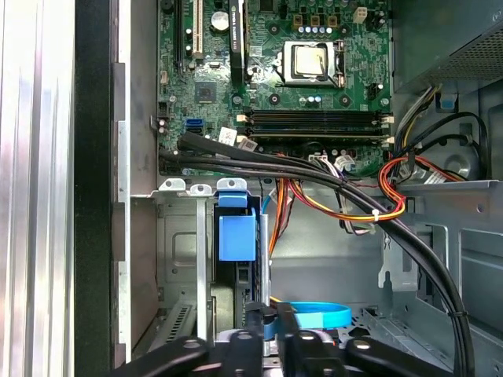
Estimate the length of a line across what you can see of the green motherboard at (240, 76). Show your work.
Physical size ~ 24.6 cm
Endpoints: (158, 76), (389, 76)
Size in pixels = 389 - 158 = 231 px
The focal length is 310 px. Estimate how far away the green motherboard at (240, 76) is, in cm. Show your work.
Depth = focal length * physical size / size in pixels = 310 * 24.6 / 231 = 33.0 cm
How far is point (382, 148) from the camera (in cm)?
33.2
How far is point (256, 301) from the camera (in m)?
0.189
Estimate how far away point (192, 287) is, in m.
0.331
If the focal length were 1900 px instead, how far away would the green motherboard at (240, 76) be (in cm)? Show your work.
Depth = focal length * physical size / size in pixels = 1900 * 24.6 / 231 = 202.3 cm
